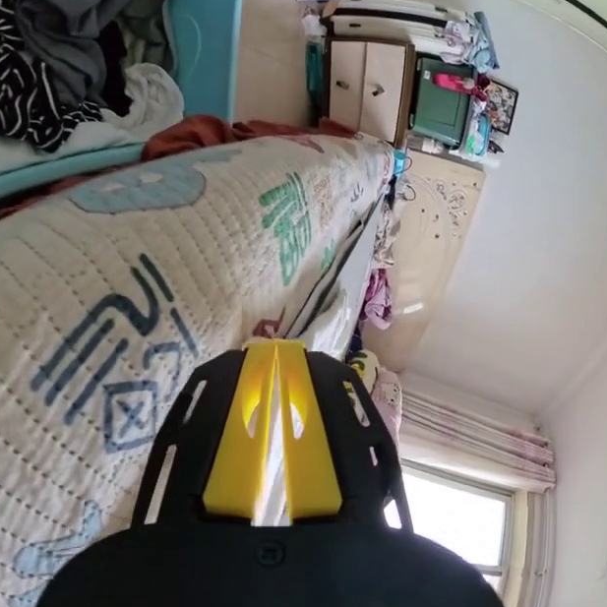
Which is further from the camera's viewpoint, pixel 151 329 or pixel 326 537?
pixel 151 329

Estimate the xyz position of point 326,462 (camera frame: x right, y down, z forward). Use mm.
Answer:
(7, 43, 67)

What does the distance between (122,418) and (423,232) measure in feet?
8.242

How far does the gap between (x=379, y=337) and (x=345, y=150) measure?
250.2 centimetres

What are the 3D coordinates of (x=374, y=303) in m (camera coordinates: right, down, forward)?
(0.599, -0.007, 2.315)

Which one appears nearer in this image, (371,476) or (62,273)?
(371,476)

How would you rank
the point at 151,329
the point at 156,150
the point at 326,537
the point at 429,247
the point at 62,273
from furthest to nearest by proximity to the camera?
the point at 429,247
the point at 156,150
the point at 151,329
the point at 62,273
the point at 326,537

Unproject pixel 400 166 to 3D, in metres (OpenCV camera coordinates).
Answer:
(0.592, -0.827, 1.530)

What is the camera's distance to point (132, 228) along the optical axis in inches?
5.56

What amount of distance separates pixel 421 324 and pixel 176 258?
9.484 ft

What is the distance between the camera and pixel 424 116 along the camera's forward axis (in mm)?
1601

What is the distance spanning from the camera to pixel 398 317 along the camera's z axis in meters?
2.743

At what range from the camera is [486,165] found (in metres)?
1.808

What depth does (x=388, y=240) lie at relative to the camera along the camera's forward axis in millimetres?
1813

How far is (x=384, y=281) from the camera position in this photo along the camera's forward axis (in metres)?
2.314

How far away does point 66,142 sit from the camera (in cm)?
27.4

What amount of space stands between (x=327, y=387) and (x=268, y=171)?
0.256 meters

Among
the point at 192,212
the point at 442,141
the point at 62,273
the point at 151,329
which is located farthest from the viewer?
the point at 442,141

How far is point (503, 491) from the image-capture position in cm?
218.7

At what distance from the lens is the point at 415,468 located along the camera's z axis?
243.6cm

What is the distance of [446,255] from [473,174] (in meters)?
0.737

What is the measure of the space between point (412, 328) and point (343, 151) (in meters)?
2.490

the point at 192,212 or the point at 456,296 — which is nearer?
the point at 192,212
